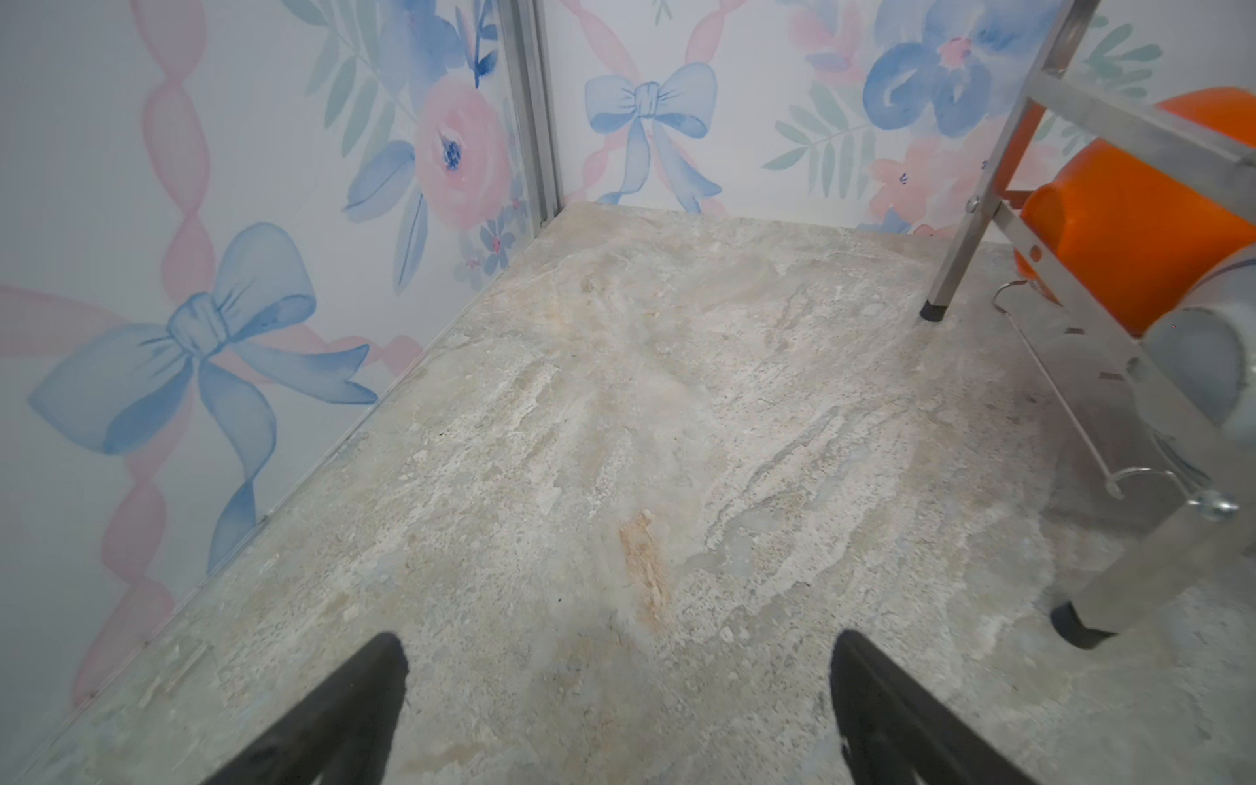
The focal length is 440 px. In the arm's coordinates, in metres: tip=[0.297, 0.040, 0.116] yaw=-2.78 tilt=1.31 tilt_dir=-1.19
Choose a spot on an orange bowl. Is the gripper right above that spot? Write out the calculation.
Orange bowl: at (1142, 224)
Where the gripper would land: (625, 772)
Offset right in the picture ≈ 0.258 m
Offset up in the picture ≈ 0.175 m
Picture right, in the arm's axes = (cos(yaw), sin(yaw)) = (cos(-2.78), sin(-2.78)) = (-0.935, -0.354)
Picture up, in the arm's axes = (-sin(yaw), cos(yaw)) = (0.354, -0.935)
Move = offset right × picture right + offset up × picture up = 0.258 × (-0.935, -0.354) + 0.175 × (0.354, -0.935) = (-0.179, -0.255) m
Target = tip + move = (0.297, 0.040) + (-0.179, -0.255) = (0.118, -0.215) m
Length of the move = √((-0.179)² + (-0.255)²) = 0.312 m
Lined up (within 0.02 m)? 0.312 ≥ 0.02, so no
